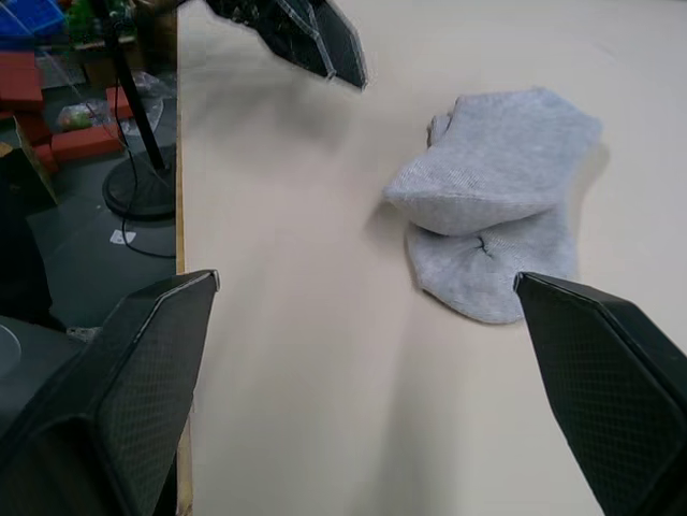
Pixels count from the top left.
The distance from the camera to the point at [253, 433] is 14.7cm.
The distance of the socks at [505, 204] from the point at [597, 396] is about 12.8cm.
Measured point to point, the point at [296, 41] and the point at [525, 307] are 19.8cm apart.
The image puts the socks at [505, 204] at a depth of 18.7cm.
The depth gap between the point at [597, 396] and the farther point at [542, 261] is 12.3cm.
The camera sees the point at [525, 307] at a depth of 10.2cm.
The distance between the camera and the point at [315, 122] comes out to 28.8cm.
